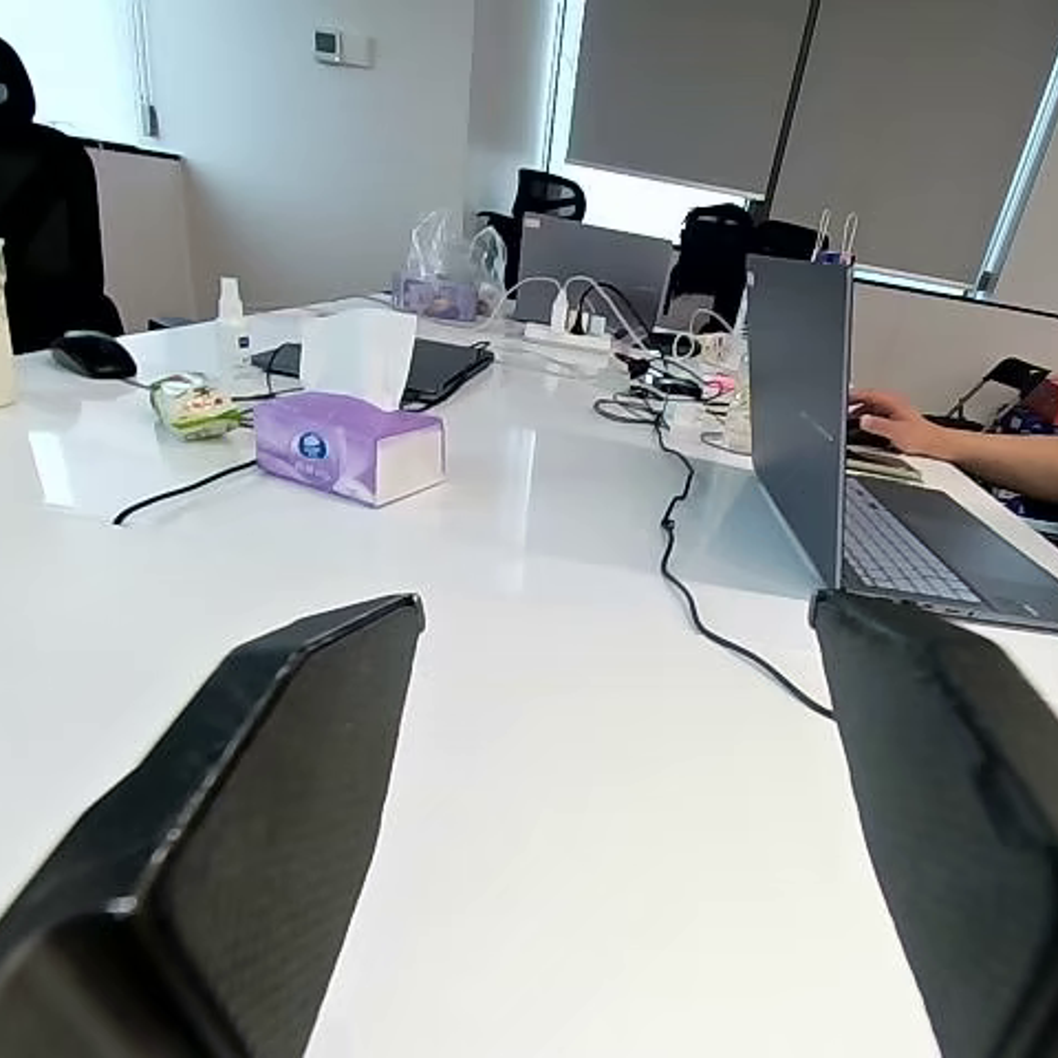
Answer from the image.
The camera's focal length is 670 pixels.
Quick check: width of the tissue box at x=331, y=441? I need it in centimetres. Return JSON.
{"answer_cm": 8.2}
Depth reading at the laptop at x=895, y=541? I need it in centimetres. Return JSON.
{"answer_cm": 65.6}
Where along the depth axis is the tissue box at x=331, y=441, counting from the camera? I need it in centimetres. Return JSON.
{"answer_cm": 52.4}
